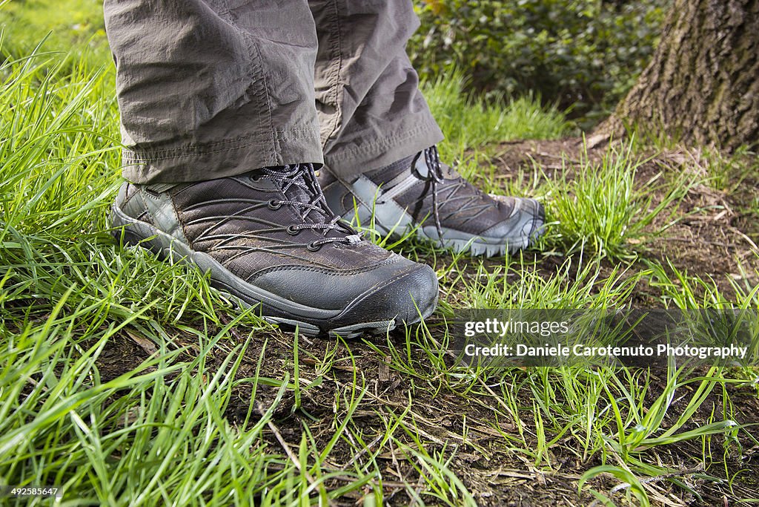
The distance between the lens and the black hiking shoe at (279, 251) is 67.3 cm.
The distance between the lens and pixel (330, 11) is 77.9 cm.
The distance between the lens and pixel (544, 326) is 68.7 cm.
